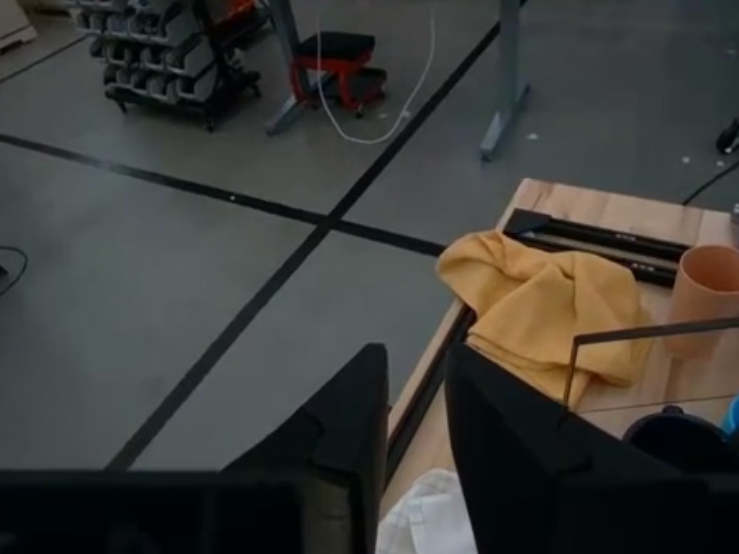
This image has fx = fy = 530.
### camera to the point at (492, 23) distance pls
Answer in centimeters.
around 367 centimeters

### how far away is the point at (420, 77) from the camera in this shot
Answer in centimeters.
around 329 centimeters

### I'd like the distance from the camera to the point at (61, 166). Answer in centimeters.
around 313 centimeters

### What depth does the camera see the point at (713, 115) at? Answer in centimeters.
around 251 centimeters

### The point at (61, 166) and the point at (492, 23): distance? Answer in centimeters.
around 294 centimeters

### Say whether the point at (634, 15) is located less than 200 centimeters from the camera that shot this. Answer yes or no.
no

